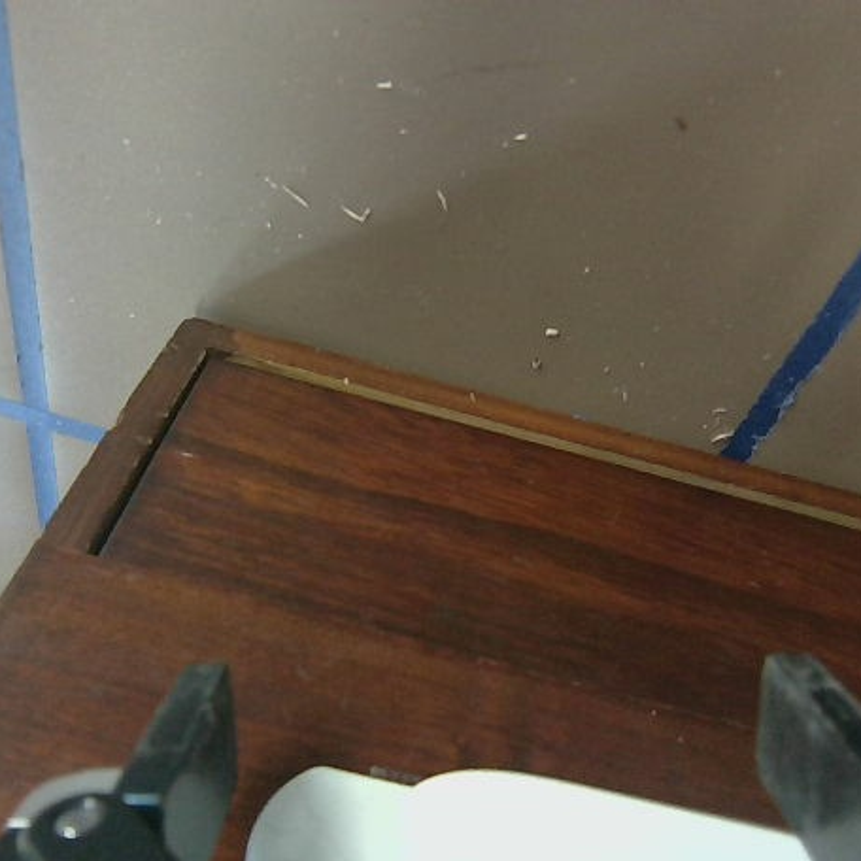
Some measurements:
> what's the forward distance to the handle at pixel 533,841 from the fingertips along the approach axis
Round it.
Approximately 2 cm
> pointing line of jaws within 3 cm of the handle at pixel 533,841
No
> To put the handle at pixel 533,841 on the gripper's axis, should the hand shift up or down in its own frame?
Down
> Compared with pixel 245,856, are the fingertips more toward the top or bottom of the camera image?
Top
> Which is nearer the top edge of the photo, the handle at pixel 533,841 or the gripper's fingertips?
The gripper's fingertips
